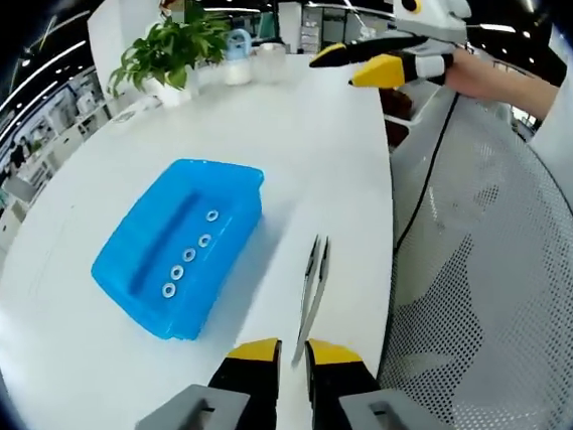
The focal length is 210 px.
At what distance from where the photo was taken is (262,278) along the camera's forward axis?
0.185 metres

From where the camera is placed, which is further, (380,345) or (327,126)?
(327,126)

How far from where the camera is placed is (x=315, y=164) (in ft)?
0.953

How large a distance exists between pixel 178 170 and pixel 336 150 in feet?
0.747

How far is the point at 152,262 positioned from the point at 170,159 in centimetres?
21.1

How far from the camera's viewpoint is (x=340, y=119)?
39.4 centimetres

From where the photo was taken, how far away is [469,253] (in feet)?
0.499

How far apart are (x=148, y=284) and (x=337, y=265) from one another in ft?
0.636

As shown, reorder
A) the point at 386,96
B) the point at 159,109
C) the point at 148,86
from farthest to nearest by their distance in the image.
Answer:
the point at 386,96
the point at 159,109
the point at 148,86

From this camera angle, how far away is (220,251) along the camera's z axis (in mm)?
160

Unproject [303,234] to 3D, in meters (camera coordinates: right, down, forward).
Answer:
(0.017, 0.019, 0.215)

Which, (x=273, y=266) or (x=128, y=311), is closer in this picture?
(x=128, y=311)

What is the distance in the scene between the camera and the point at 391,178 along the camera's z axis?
0.966 ft

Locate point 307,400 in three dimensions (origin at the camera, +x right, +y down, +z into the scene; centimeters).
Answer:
(1.4, 13.8, 11.4)

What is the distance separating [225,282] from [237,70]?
0.667 m

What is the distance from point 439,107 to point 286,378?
14.63 inches

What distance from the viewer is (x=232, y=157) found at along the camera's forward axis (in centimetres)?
31.2

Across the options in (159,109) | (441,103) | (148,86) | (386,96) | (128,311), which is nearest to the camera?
(128,311)

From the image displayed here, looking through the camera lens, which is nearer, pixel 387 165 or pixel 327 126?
pixel 387 165

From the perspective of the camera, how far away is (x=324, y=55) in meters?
0.177

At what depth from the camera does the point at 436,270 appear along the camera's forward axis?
0.580ft

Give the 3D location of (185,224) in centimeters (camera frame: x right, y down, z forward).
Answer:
(-11.7, 0.8, 22.7)

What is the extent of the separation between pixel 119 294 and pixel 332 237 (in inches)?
8.21
